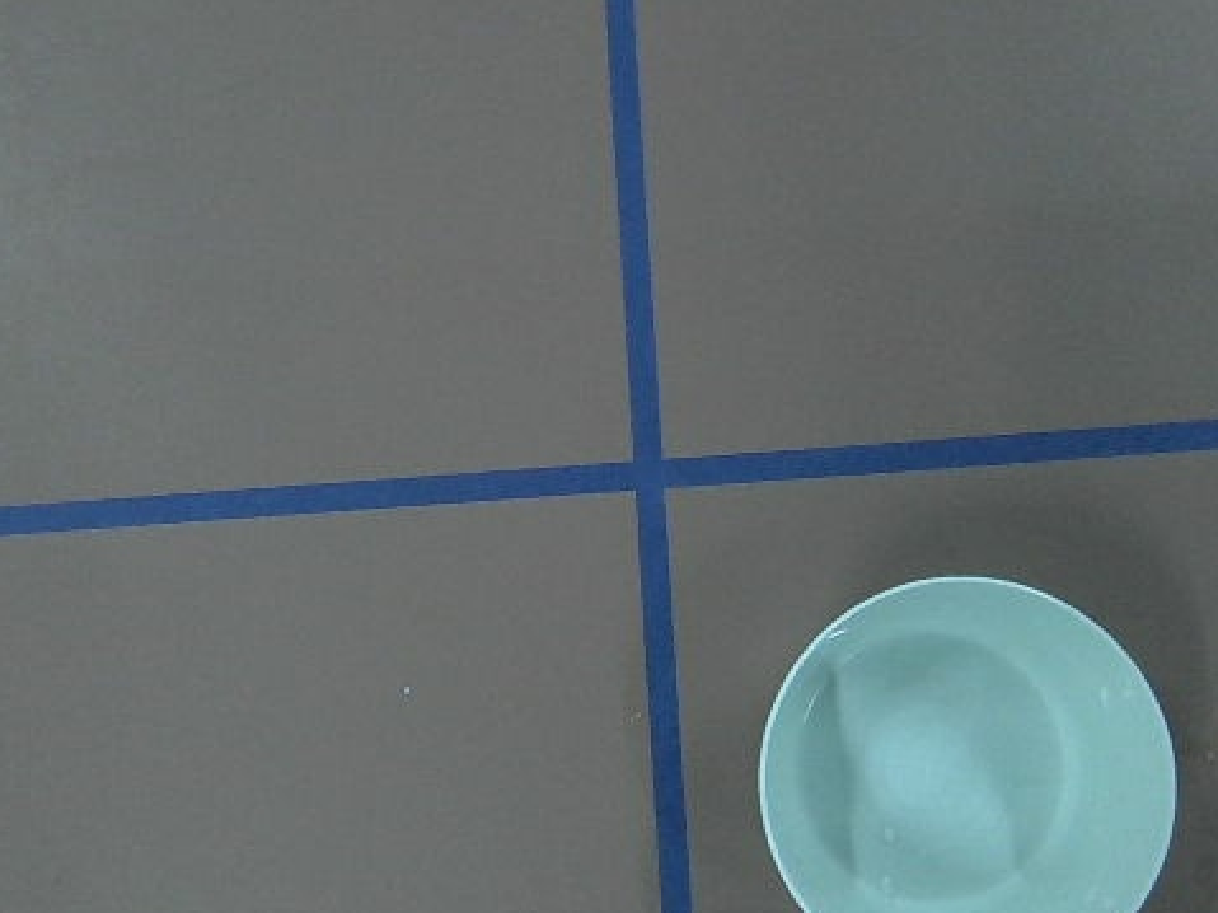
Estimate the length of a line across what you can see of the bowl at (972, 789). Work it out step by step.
Actual size ≈ 12.4 cm
Edge pixels: (761, 785), (1176, 785)
Apparent size = 1176 - 761 = 415 px
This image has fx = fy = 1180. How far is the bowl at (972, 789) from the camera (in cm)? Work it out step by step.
Distance from the camera = focal length * actual size / apparent size = 1180 * 12.4 / 415 = 35.3 cm
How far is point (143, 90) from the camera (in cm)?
42.0
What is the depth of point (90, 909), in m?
0.397
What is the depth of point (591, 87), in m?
0.412
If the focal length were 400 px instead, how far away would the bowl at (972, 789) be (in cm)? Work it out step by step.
Distance from the camera = focal length * actual size / apparent size = 400 * 12.4 / 415 = 12.0 cm
